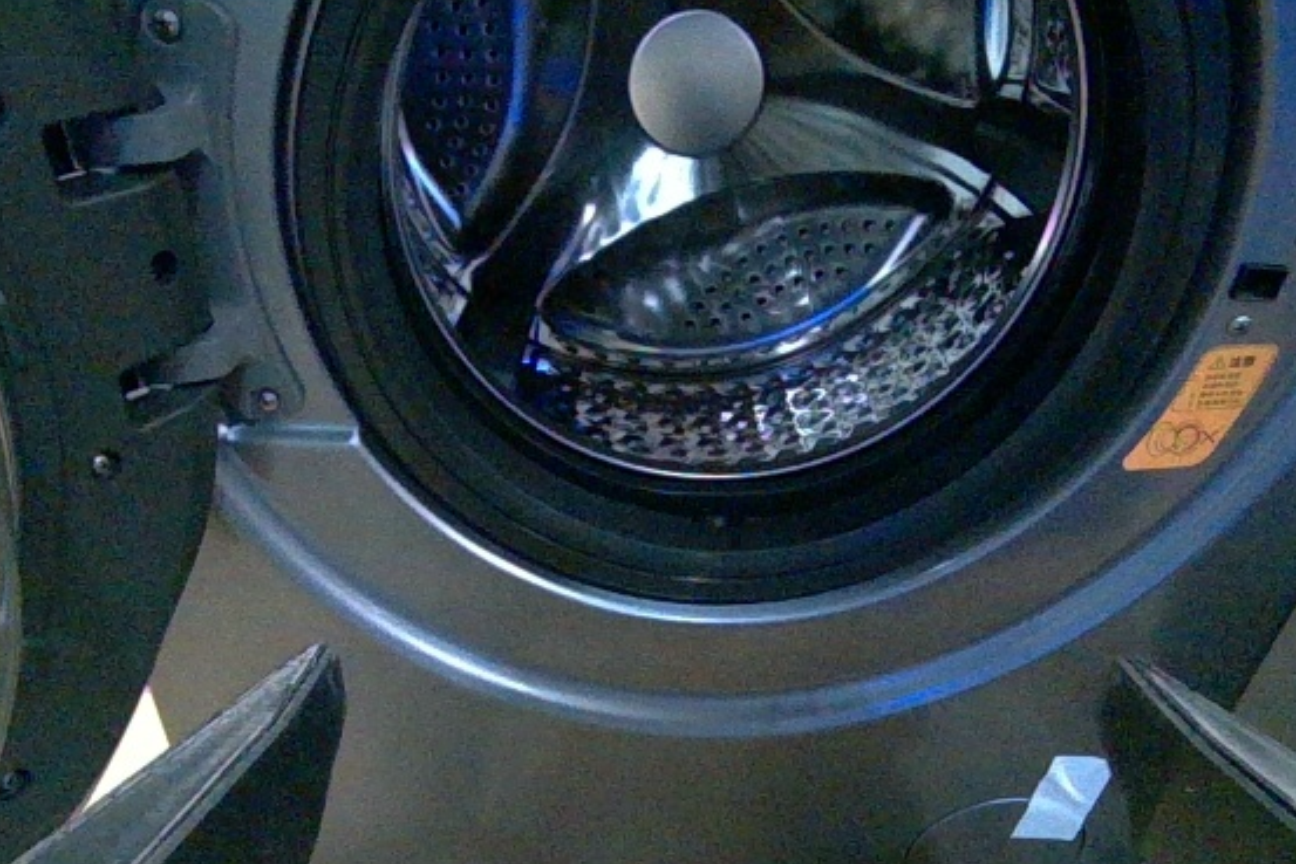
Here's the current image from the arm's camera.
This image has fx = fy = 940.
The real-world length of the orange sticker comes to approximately 6.5 cm.
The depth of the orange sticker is 39.7 cm.
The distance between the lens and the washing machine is 50.7 cm.
